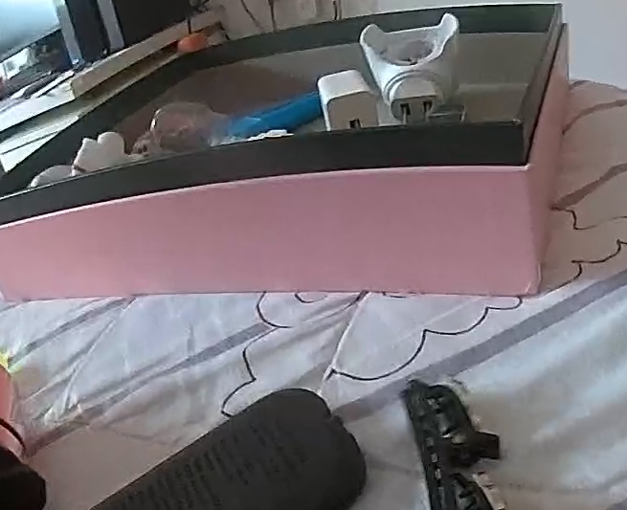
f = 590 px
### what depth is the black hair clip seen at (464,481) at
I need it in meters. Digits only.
0.119

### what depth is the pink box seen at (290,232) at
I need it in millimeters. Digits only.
206

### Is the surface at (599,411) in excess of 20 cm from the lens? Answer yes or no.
No.

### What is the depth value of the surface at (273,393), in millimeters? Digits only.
162

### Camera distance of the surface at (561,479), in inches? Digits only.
4.6

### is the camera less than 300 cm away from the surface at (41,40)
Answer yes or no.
Yes.

